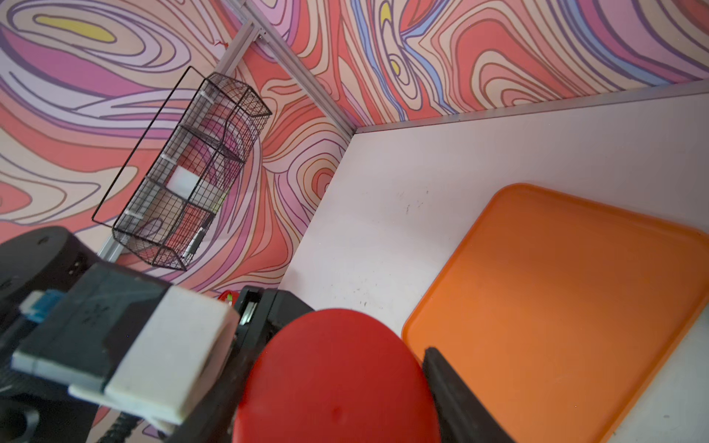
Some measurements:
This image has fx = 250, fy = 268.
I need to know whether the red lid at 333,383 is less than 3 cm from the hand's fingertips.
yes
